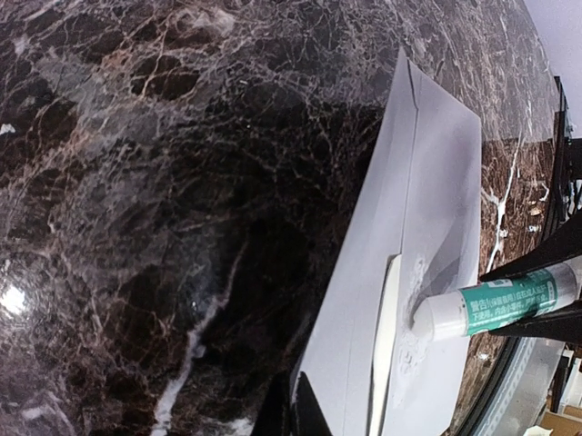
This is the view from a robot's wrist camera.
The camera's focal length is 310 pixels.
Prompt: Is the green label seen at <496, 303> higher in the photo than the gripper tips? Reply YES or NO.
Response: YES.

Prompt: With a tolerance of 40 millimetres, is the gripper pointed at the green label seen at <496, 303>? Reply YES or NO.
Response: NO.

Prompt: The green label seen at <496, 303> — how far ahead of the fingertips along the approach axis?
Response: Still 26 millimetres.

